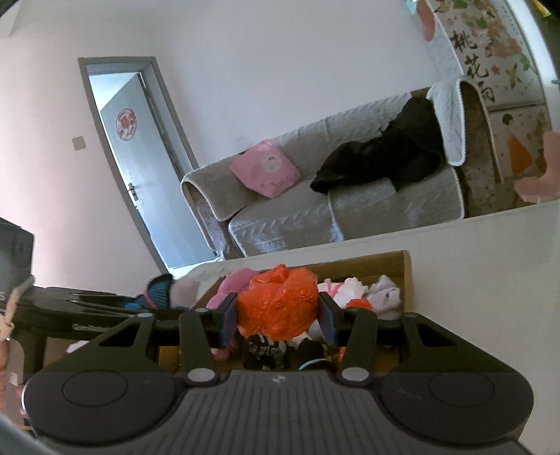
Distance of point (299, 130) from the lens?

161 cm

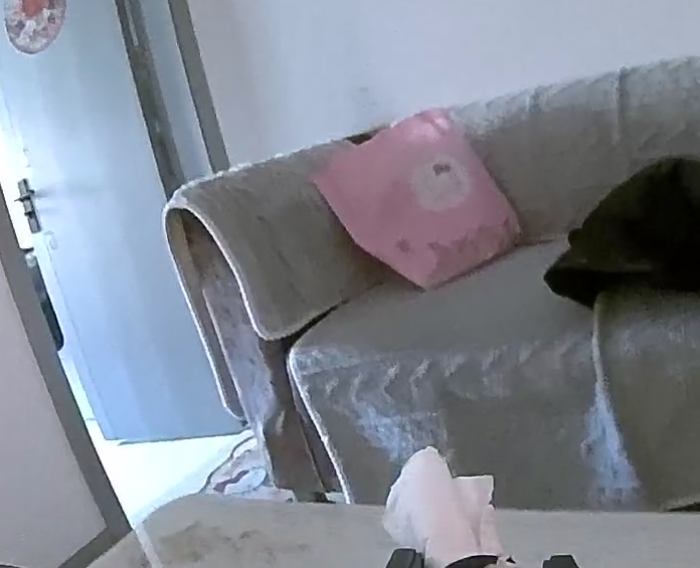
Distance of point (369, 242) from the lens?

152 cm

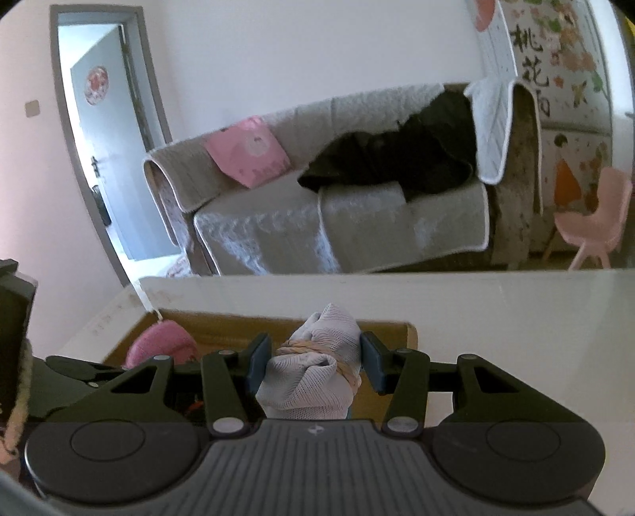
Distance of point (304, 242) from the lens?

109 cm

